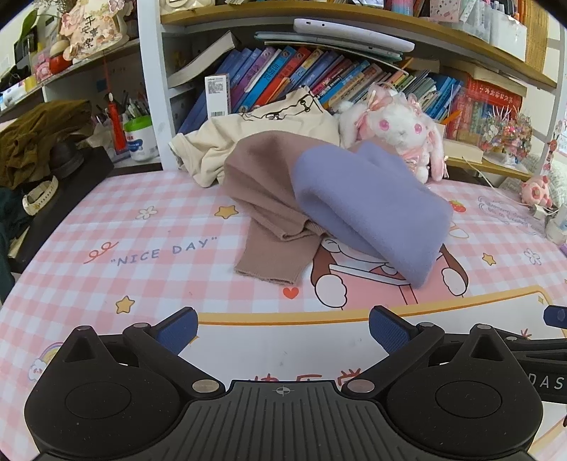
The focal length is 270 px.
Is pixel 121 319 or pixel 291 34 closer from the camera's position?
pixel 121 319

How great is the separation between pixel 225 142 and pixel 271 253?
0.833 feet

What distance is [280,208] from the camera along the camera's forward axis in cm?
33.6

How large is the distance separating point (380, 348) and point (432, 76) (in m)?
0.616

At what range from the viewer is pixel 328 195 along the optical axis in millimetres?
268

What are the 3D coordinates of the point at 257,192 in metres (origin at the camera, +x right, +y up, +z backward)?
(-0.037, 0.070, -0.350)

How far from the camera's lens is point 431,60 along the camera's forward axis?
1.473 ft

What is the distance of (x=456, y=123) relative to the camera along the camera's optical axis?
47.3 centimetres

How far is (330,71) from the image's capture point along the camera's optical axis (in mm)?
449

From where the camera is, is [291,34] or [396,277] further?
[291,34]

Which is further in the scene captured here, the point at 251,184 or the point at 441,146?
the point at 441,146

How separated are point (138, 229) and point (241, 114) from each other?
28.8 centimetres

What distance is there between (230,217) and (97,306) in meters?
0.222

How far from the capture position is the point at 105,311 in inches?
9.75

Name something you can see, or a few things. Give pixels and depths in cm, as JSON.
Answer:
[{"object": "pen cup", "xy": [138, 138], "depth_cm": 52.0}, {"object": "bookshelf", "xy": [319, 71], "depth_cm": 45.2}, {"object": "cream garment", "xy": [260, 122], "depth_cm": 45.7}, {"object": "pink checked mat", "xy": [160, 248], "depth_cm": 32.8}, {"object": "mauve-brown garment", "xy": [273, 213], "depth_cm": 34.0}, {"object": "lavender garment", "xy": [365, 202], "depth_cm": 26.7}]

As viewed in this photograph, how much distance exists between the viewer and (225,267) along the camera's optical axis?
303 mm

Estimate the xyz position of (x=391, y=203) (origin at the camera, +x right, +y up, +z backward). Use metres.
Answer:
(0.118, 0.046, -0.274)

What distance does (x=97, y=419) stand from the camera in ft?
0.122
